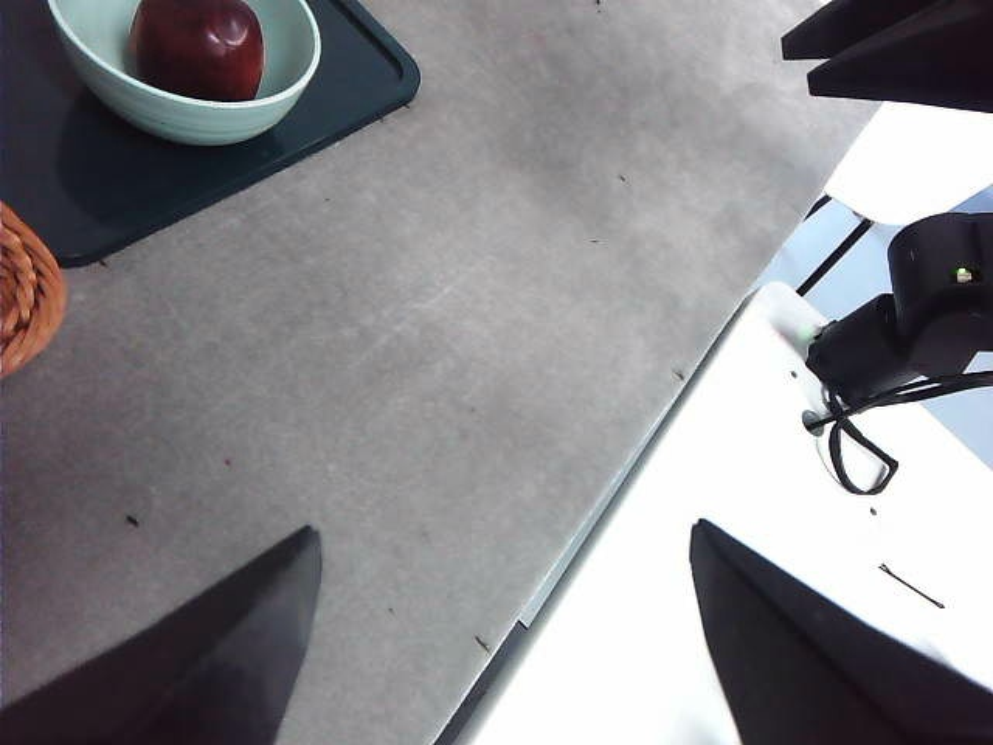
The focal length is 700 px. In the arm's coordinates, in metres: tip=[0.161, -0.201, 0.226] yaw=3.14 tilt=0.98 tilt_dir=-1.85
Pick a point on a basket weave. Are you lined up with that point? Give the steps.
Basket weave: pixel (33, 287)
Going straight down, the gripper lands at: (316, 704)
Gap right in the image ~ -0.127 m
Gap up in the image ~ 0.118 m
Image right, in the arm's axes = (cos(yaw), sin(yaw)) = (cos(3.14), sin(3.14)) = (-1.000, 0.002)
Image up, in the arm's axes = (-sin(yaw), cos(yaw)) = (-0.002, -1.000)
Move = gap right * image right + gap up * image up = -0.127 * (-1.000, 0.002) + 0.118 * (-0.002, -1.000) = (0.127, -0.118) m
New position = tip + move = (0.161, -0.201) + (0.127, -0.118) = (0.288, -0.319) m
Distance to move = sqrt(0.127**2 + (-0.118)**2) = 0.173 m
Lined up (within 0.02 m)? 0.173 >= 0.02, so no
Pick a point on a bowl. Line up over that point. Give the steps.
Bowl: pixel (95, 27)
Going straight down, the gripper lands at: (316, 704)
Gap right in the image ~ -0.158 m
Gap up in the image ~ 0.294 m
Image right, in the arm's axes = (cos(yaw), sin(yaw)) = (cos(3.14), sin(3.14)) = (-1.000, 0.002)
Image up, in the arm's axes = (-sin(yaw), cos(yaw)) = (-0.002, -1.000)
Move = gap right * image right + gap up * image up = -0.158 * (-1.000, 0.002) + 0.294 * (-0.002, -1.000) = (0.157, -0.294) m
New position = tip + move = (0.161, -0.201) + (0.157, -0.294) = (0.318, -0.495) m
Distance to move = sqrt(0.157**2 + (-0.294)**2) = 0.333 m
Lined up before the move (within 0.02 m)? 0.333 >= 0.02, so no
